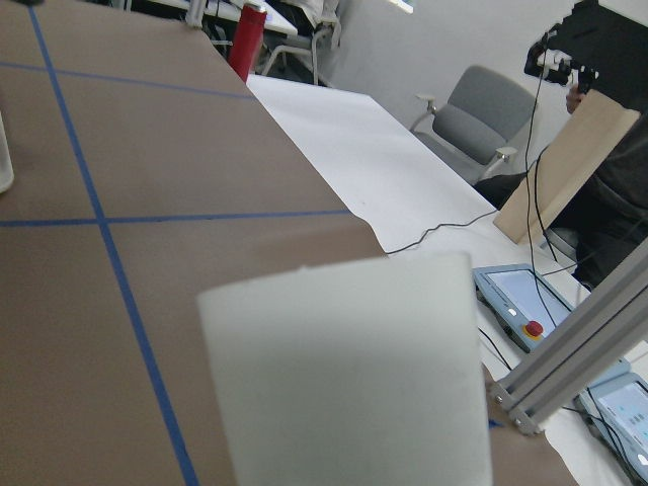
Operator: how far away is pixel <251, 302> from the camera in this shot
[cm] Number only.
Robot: 14.6
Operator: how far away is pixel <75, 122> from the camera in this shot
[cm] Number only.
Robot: 69.9
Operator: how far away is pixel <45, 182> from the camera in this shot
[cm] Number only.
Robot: 57.5
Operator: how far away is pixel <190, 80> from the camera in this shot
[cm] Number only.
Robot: 97.2
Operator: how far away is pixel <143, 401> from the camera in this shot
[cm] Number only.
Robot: 41.2
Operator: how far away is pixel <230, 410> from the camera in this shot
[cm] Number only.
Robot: 15.0
